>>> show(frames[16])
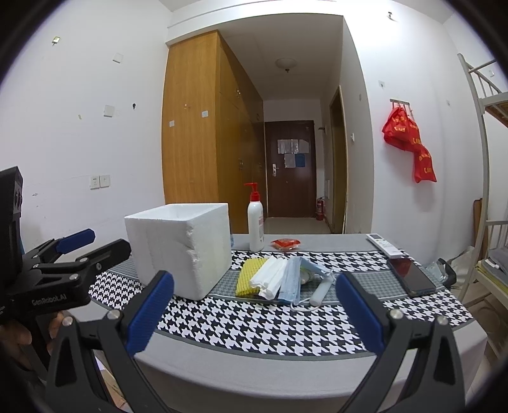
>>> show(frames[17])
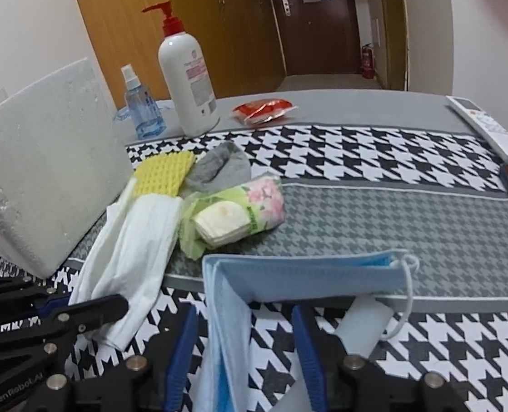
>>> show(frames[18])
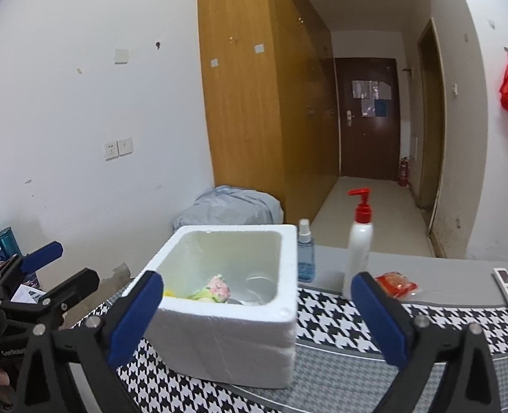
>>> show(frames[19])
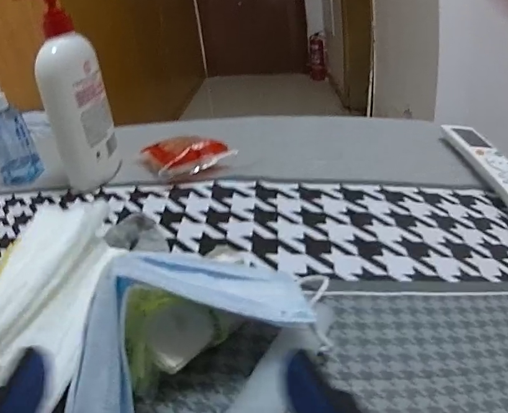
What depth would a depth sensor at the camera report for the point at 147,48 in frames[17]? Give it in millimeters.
1269 millimeters

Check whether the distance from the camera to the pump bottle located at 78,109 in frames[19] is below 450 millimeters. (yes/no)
Yes

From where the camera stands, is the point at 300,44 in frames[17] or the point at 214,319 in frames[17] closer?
The point at 214,319 in frames[17]

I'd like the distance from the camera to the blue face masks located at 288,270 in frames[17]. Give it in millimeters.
124 millimeters

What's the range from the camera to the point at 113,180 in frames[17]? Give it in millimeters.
281 millimeters

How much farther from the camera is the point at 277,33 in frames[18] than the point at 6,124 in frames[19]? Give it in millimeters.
844 millimeters

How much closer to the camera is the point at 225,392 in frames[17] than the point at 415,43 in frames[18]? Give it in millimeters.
1567 millimeters

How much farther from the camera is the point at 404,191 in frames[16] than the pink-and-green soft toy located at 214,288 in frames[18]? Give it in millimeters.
887 millimeters

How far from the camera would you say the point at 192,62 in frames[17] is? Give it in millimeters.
325 millimeters

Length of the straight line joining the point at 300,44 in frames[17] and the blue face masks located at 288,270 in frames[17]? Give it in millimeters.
3836 millimeters

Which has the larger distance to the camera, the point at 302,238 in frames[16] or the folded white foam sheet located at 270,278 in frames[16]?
The point at 302,238 in frames[16]

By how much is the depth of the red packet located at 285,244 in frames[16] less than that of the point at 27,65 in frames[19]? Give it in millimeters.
681 millimeters

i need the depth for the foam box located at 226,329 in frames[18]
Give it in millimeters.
180 millimeters

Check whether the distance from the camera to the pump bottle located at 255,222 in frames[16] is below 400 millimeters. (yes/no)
No

